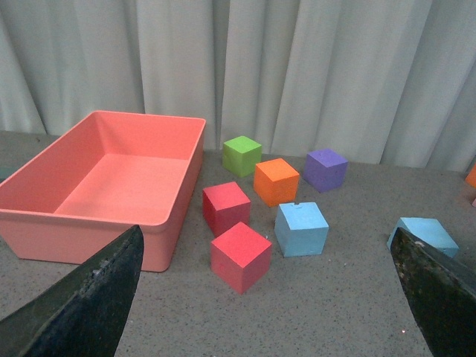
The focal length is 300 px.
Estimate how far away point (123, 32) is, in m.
0.609
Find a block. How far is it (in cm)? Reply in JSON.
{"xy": [240, 253], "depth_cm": 38.5}
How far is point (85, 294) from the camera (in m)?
0.068
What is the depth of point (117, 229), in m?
0.365
